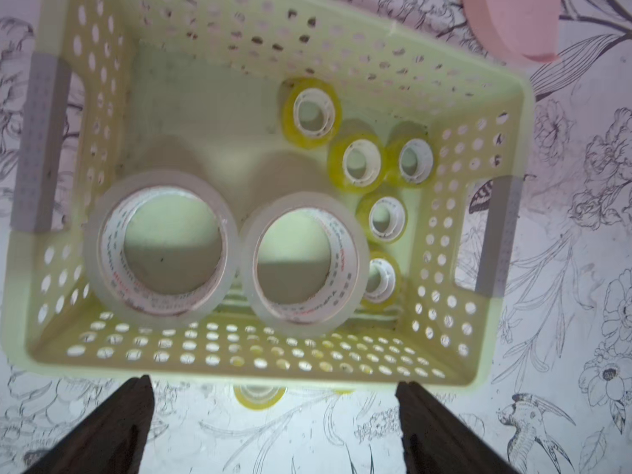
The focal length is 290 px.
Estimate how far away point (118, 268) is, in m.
0.20
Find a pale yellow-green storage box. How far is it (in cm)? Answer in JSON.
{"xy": [176, 54], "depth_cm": 22.2}
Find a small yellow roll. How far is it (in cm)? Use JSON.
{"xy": [309, 134], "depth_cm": 23.5}
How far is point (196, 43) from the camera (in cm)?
20.8
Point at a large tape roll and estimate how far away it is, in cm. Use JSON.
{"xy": [139, 305], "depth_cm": 19.1}
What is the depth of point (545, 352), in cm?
32.5
